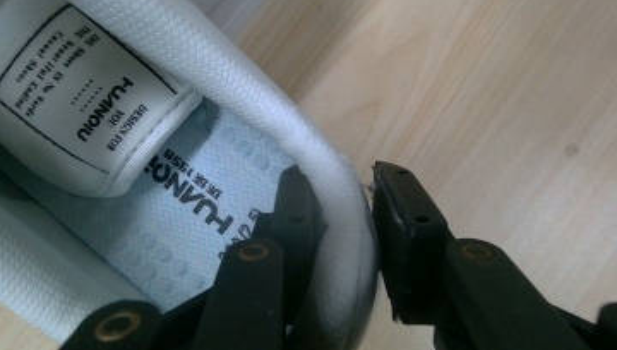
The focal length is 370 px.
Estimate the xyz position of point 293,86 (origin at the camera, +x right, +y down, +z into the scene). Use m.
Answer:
(-0.007, -0.042, 0.176)

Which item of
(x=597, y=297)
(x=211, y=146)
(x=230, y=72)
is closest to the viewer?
(x=230, y=72)

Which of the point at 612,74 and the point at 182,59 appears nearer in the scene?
the point at 182,59

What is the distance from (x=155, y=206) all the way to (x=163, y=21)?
6.4 cm

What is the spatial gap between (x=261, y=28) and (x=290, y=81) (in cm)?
2.9

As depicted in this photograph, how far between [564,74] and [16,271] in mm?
219

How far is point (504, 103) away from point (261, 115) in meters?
0.138

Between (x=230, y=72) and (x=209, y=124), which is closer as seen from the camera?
(x=230, y=72)

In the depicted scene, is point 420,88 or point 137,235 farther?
point 420,88

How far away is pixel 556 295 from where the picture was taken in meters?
0.173

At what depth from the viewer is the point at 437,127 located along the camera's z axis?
0.175 m

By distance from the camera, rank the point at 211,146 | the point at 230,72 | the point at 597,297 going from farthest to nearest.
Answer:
the point at 597,297, the point at 211,146, the point at 230,72

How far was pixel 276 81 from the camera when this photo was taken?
0.578 ft

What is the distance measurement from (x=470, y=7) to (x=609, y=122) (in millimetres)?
85

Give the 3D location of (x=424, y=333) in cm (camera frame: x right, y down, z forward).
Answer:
(5.4, 7.4, 17.4)

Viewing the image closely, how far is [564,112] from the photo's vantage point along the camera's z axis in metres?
0.174

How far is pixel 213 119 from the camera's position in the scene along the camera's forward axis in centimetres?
12.2

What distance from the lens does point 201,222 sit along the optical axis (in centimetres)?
12.4

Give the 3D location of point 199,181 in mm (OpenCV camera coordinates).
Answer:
(-35, 2, 120)

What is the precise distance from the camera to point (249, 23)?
177mm

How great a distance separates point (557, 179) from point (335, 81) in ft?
0.376

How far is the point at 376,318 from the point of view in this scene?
0.174 metres

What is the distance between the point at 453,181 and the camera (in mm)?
175
